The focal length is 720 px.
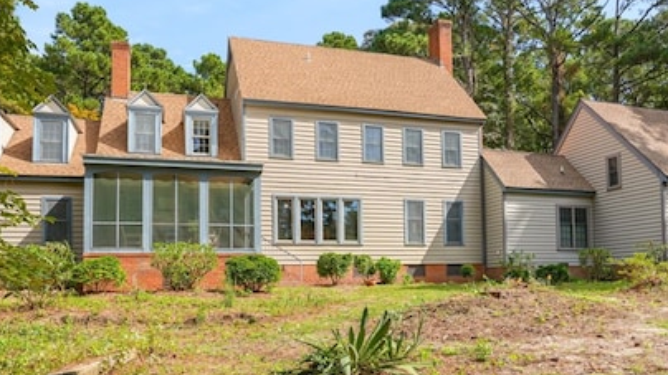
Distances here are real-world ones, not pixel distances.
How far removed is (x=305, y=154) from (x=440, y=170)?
5078 mm

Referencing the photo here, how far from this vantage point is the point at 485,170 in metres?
25.6

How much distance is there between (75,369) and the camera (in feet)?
27.8

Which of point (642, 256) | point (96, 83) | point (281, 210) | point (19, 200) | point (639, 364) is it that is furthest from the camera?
point (96, 83)

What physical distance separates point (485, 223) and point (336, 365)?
19.0 meters

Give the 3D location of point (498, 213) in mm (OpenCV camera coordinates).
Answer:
(5580, 890, 24449)

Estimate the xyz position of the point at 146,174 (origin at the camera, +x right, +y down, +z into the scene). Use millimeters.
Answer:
(-5284, -385, 20623)

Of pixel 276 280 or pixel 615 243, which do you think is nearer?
pixel 276 280

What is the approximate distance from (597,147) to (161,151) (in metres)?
14.9

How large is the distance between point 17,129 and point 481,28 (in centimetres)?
2367

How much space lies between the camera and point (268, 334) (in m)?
11.6

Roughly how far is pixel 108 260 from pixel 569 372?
554 inches

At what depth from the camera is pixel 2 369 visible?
9.44 m

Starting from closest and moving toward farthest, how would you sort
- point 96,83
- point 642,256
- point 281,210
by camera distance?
point 642,256 → point 281,210 → point 96,83

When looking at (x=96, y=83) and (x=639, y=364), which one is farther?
(x=96, y=83)

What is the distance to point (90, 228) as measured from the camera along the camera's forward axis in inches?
787

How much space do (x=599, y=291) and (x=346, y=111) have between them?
10761mm

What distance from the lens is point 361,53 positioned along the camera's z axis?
27550 mm

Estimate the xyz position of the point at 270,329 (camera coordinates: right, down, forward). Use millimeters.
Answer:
(-1051, 2355, 12204)

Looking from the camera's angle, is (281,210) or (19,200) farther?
(281,210)

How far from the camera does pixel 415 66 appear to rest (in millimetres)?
27599

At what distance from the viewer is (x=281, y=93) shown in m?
23.5

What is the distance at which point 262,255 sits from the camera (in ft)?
69.7
